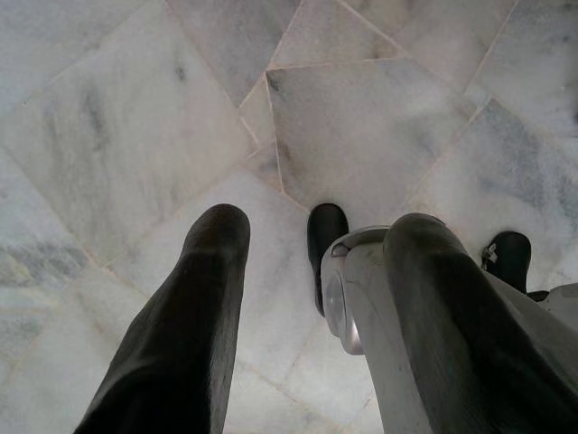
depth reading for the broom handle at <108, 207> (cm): Not in frame.
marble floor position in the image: <136, 118>
